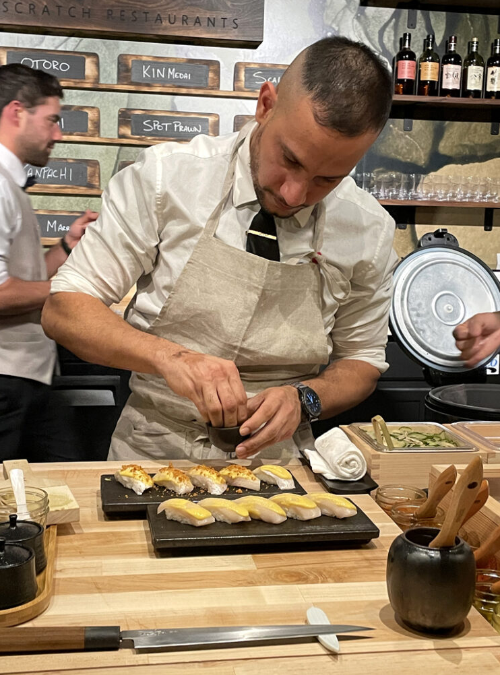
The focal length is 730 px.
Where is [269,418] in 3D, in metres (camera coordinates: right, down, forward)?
(0.05, 0.19, 1.69)

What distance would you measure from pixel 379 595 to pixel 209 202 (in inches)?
46.0

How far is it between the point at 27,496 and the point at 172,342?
0.69 meters

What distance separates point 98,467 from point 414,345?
170 centimetres

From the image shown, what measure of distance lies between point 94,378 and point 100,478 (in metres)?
2.29

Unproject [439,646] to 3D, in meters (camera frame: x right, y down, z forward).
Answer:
(0.26, 0.43, 1.02)

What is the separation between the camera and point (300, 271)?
2.00m

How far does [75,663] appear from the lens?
95 cm

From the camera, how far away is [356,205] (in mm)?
2112

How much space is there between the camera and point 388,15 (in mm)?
4467

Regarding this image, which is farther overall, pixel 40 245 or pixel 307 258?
pixel 40 245

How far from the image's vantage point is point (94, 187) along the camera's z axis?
434cm

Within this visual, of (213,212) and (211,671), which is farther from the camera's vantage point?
(213,212)

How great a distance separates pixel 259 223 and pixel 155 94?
2668 mm

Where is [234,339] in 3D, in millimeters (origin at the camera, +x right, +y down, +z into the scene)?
(-41, 6, 1956)

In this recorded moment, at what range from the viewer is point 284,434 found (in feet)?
5.72

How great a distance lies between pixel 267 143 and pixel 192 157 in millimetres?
289

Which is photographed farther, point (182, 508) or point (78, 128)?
point (78, 128)

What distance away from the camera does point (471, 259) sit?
3.39 m

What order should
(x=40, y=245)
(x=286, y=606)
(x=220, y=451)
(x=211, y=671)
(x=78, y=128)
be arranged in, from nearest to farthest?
(x=211, y=671) < (x=286, y=606) < (x=220, y=451) < (x=40, y=245) < (x=78, y=128)

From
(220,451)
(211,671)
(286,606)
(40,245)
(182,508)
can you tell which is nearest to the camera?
(211,671)

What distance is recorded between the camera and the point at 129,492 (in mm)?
1479

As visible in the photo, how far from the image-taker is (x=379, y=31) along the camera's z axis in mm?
4479
